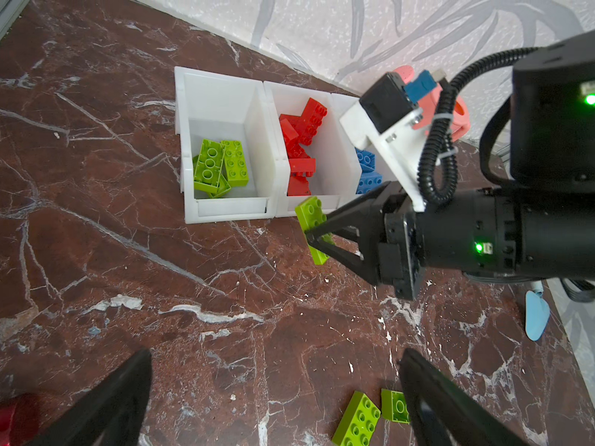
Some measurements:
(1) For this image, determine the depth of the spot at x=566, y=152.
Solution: Its depth is about 13.1 cm.
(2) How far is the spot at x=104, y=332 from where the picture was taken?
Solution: That's 24.4 cm.
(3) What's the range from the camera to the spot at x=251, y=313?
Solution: I'd estimate 31.9 cm.
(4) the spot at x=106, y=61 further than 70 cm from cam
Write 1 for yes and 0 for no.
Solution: 0
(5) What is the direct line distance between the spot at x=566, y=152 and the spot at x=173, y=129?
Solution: ~39.8 cm
